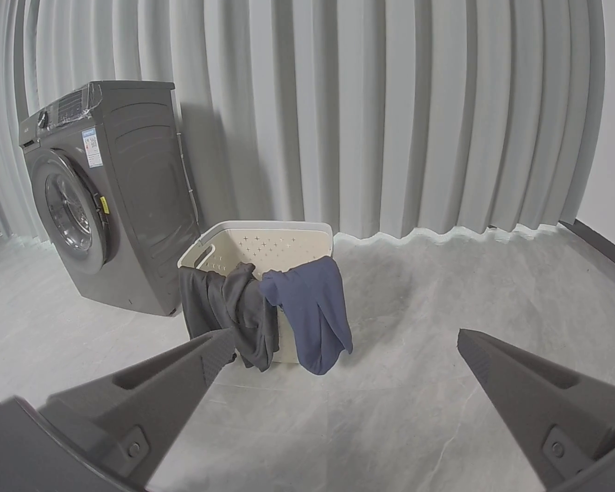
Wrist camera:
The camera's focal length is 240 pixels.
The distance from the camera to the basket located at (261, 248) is 31.0 in.
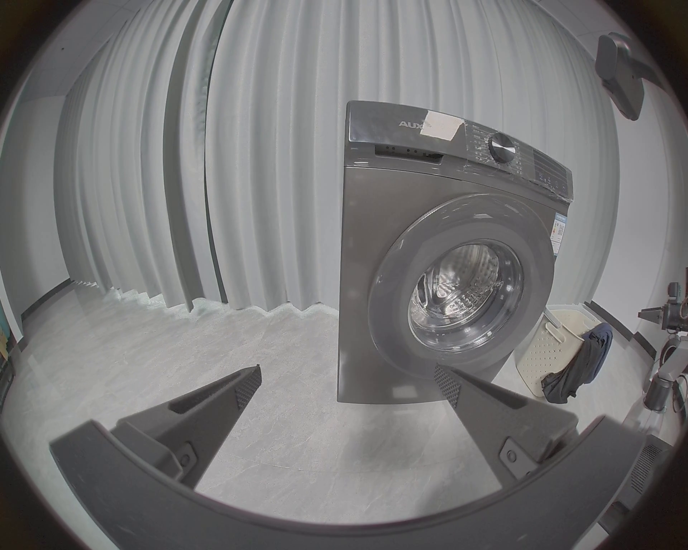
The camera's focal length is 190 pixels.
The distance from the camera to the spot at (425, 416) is 20.9 in.
